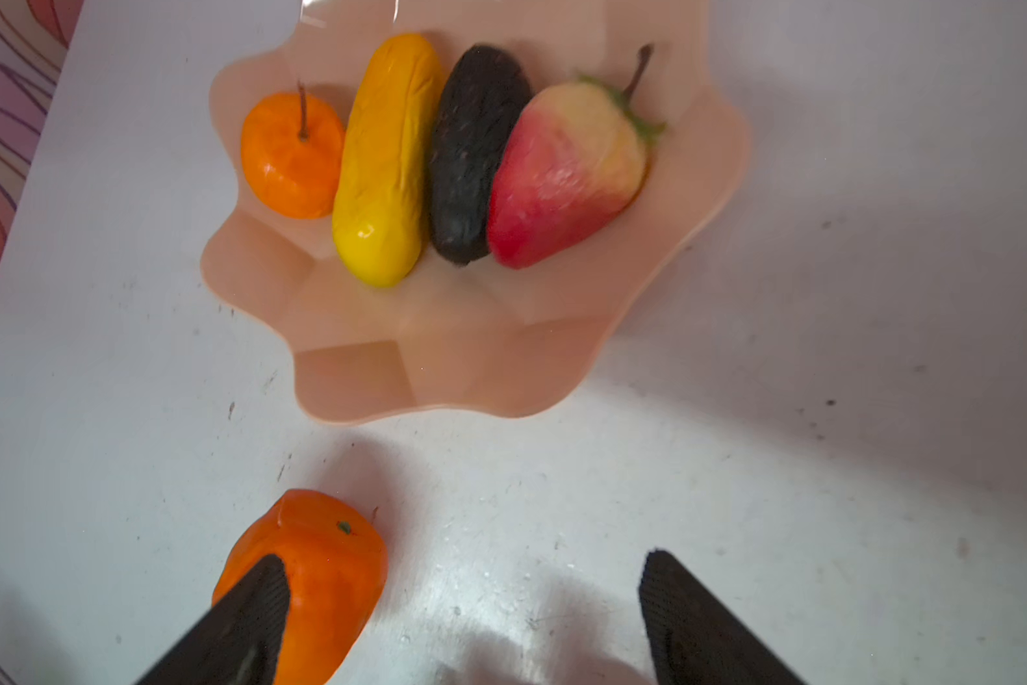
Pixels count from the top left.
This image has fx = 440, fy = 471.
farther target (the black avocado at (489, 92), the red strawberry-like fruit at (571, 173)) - The black avocado.
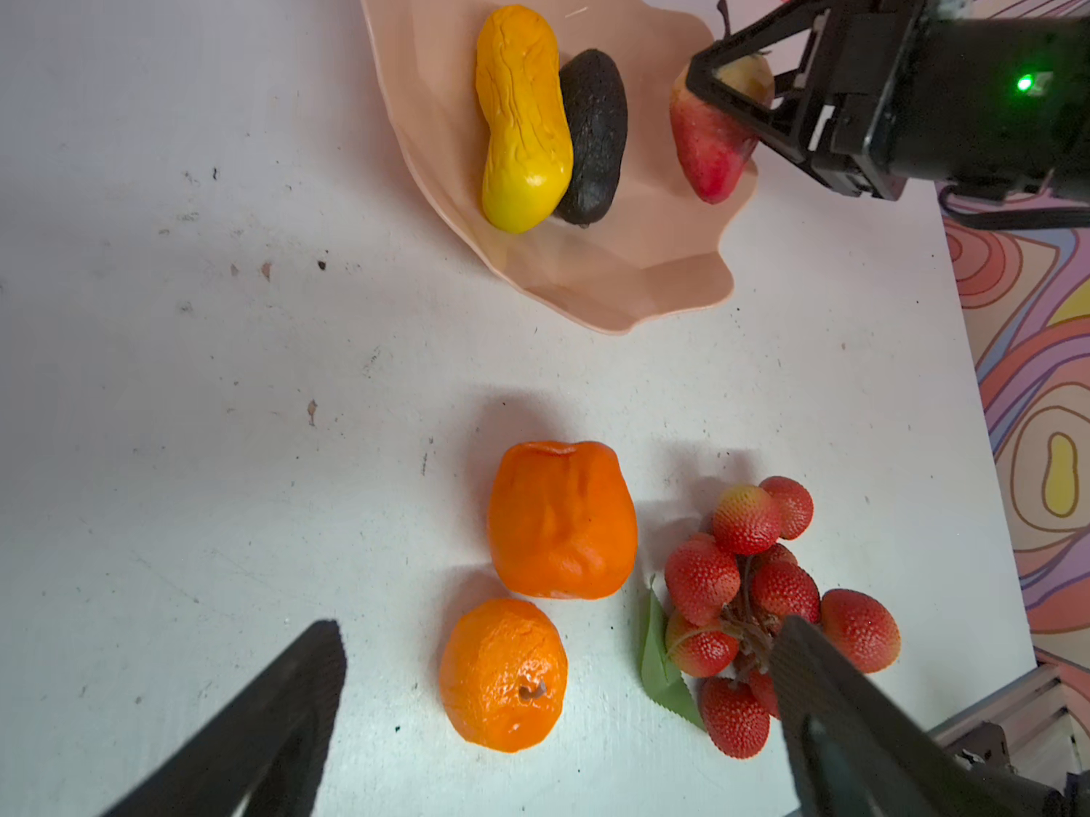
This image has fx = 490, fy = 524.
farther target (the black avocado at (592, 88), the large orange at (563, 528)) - The black avocado.
